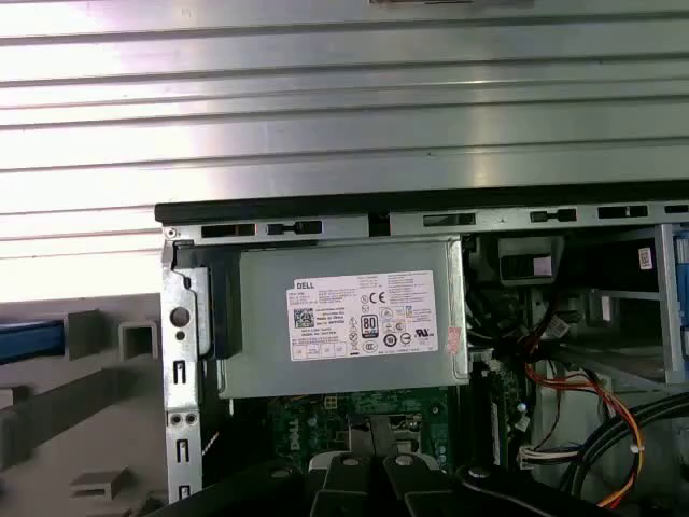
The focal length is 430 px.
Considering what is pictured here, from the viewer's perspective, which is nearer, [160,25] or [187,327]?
[187,327]

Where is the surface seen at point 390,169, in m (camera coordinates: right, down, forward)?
(0.041, -0.085, 0.386)

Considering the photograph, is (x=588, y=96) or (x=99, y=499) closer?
(x=99, y=499)

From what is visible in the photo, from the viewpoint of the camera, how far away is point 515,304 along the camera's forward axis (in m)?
0.37

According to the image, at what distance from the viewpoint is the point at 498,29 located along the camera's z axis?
0.39m

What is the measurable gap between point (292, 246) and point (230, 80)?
239 millimetres

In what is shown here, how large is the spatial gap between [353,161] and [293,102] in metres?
0.08

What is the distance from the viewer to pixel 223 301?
212mm

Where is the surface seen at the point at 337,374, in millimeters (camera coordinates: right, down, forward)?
(-4, 57, 222)

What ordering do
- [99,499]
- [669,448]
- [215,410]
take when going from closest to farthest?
[215,410] → [99,499] → [669,448]

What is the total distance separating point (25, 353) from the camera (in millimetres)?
296

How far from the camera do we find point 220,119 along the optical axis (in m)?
0.38

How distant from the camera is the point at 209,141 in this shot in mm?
382

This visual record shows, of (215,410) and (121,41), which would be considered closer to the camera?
(215,410)

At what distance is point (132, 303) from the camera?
14.65 inches

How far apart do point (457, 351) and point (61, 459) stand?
0.35 metres

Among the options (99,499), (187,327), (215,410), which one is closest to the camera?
(187,327)

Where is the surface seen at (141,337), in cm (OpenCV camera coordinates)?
(-16.6, 6.0, 34.6)

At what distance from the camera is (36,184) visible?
0.38 metres

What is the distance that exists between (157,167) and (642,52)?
0.46 metres

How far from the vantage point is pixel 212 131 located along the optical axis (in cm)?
38.3

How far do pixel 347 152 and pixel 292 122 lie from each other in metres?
0.06

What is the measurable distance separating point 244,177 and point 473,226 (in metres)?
0.23
